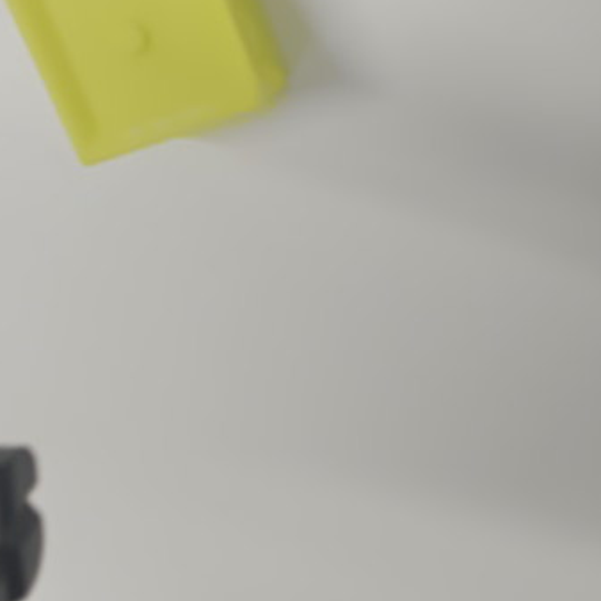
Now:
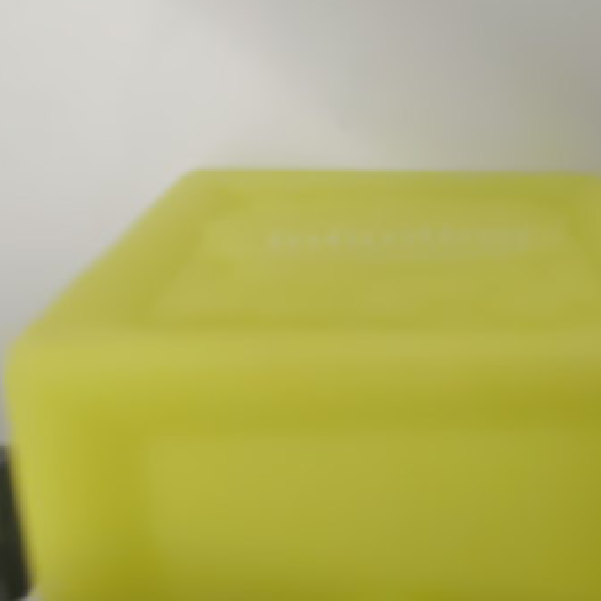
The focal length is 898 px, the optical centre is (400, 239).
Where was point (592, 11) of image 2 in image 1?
out of view
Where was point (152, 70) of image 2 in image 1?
out of view
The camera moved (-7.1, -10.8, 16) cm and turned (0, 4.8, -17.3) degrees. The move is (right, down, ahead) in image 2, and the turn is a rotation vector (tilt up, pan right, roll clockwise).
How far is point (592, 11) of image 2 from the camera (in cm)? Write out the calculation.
Match in image 1: out of view, so can't triangulate
Depth by eye ≈ 11.1 cm
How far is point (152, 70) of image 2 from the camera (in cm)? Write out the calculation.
Match in image 1: out of view, so can't triangulate
Depth by eye ≈ 11.3 cm
